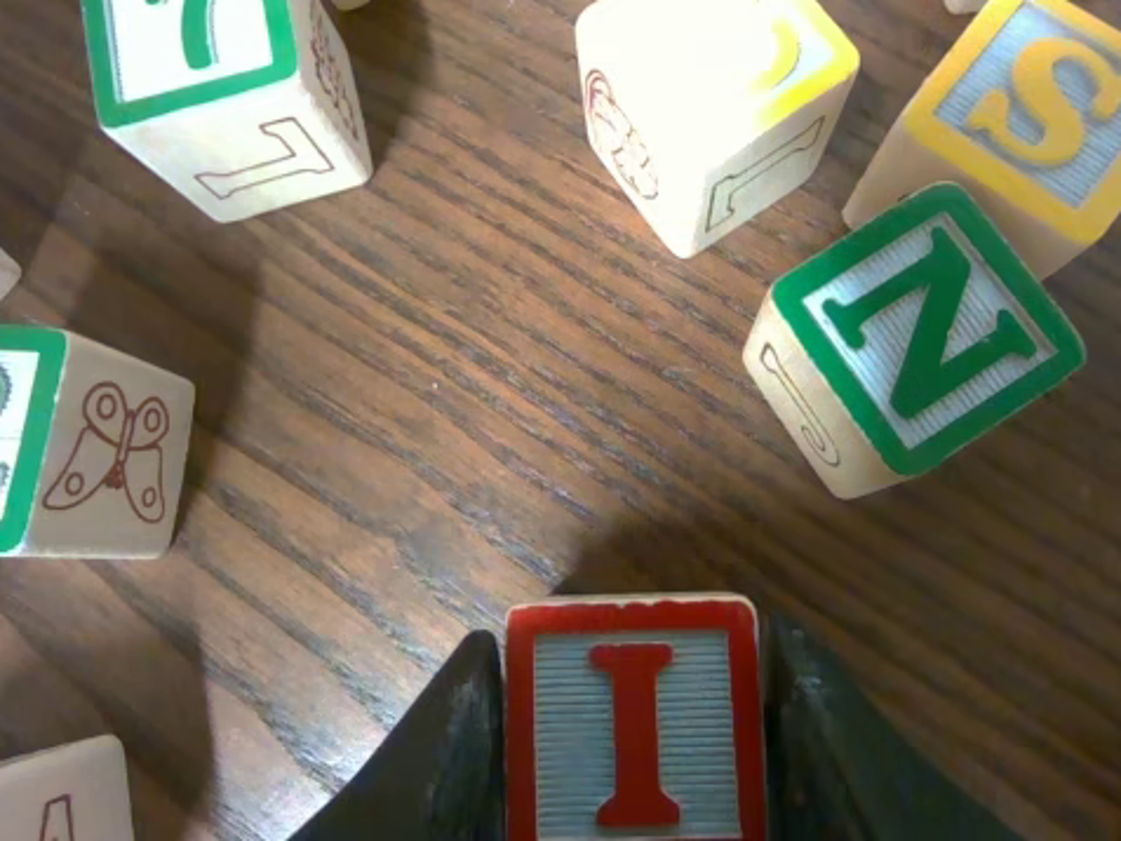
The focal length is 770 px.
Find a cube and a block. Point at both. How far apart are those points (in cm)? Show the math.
Cube: at (633, 675), depth ≈ 8.5 cm
Block: at (27, 426), depth ≈ 9.7 cm
Gap in the image plane ≈ 8.2 cm
Depth gap = 9.7 − 8.5 = 1.2 cm
Straight-line distance = √(gap in the image plane² + depth gap²) = √(8.2² + 1.2²) = 8.3 cm
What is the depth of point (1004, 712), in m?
0.113
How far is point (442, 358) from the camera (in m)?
0.128
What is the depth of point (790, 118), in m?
0.102
